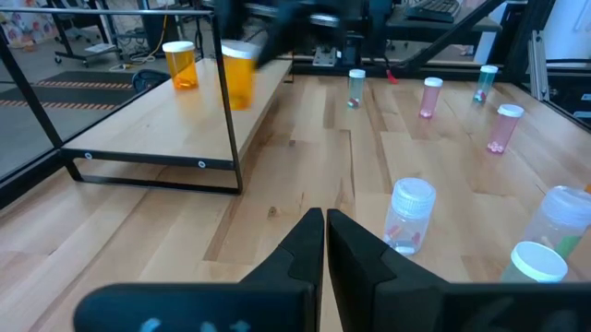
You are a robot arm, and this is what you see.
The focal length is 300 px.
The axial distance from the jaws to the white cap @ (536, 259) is 5.3cm.
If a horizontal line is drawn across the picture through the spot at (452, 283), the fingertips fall above it.
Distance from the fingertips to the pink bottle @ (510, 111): 36.5cm.
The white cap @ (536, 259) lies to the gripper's right.
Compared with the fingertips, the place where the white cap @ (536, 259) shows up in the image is lower.
